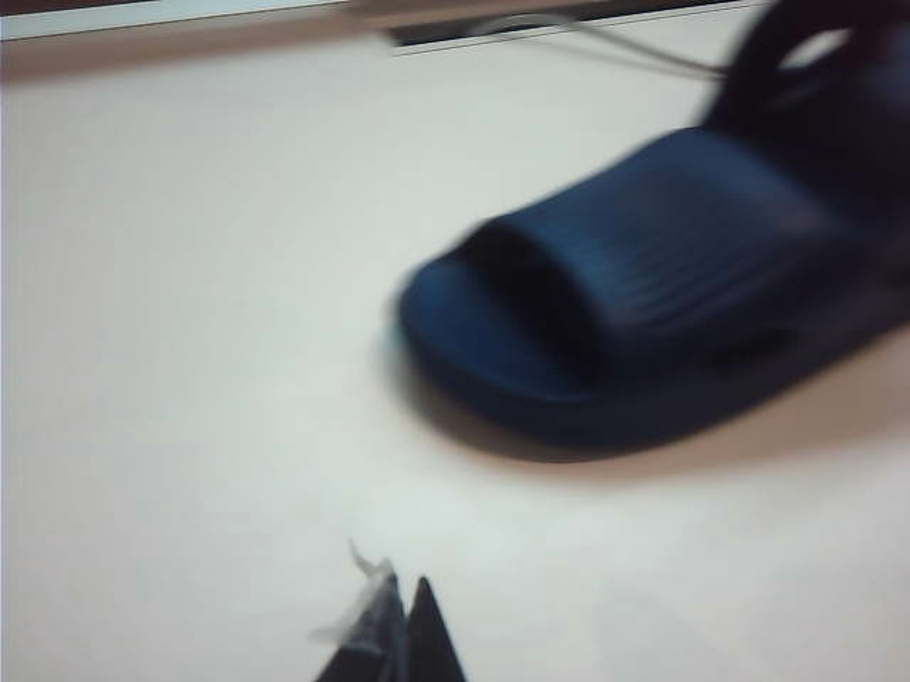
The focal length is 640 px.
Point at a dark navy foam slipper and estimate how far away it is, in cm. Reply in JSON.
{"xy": [620, 313], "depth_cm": 21.1}
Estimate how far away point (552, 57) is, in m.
0.525
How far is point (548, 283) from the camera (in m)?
0.256
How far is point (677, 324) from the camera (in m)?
0.211
